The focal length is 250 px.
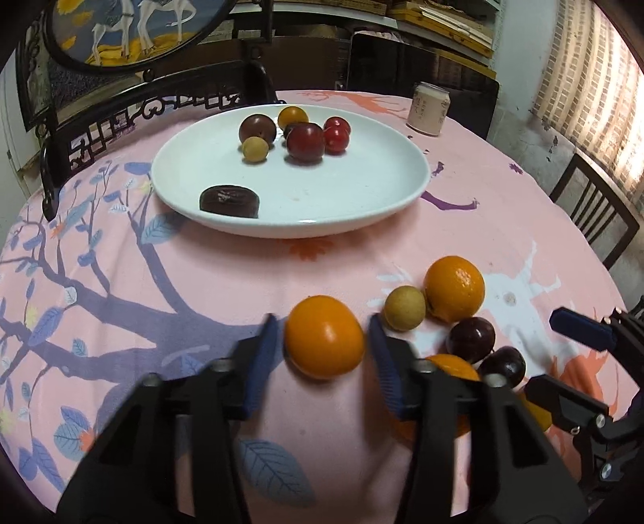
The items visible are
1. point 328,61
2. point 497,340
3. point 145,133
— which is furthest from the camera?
point 328,61

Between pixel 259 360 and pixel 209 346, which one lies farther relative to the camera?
pixel 209 346

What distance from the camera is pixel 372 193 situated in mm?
206

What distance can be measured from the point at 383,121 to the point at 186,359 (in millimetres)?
426

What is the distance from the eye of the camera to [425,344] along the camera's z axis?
0.423ft

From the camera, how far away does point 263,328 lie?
0.355 feet

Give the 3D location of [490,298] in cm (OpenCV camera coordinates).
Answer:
(12.9, 3.3, 15.6)

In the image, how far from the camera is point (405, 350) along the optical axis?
9.0 cm

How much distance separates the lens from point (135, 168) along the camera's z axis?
21.4 cm

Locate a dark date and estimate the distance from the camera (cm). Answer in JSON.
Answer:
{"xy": [230, 200], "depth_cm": 14.0}

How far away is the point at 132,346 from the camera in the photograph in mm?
103

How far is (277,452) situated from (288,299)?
0.08m

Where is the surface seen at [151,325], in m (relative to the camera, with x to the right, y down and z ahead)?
(-0.099, 0.040, 0.114)

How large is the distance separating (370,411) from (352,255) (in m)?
0.10

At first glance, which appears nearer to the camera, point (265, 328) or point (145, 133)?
point (265, 328)

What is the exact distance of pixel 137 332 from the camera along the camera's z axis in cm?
10.9

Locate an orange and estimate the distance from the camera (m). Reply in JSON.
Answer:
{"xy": [324, 337], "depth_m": 0.100}

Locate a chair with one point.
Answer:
(592, 218)

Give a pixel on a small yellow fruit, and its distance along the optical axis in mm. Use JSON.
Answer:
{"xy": [403, 308], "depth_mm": 123}

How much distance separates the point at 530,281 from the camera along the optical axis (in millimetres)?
169

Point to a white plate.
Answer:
(362, 210)

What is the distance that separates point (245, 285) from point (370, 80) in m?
2.80
